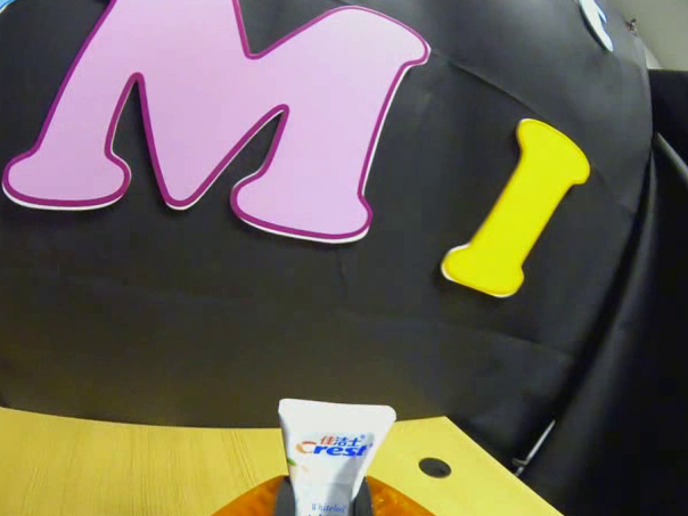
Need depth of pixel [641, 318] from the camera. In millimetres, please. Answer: 596 millimeters.
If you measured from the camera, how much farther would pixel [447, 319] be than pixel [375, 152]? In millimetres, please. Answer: 135 millimeters.
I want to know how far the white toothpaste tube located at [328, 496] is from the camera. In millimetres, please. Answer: 104 millimeters.
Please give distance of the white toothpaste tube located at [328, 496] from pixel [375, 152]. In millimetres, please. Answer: 355 millimeters.
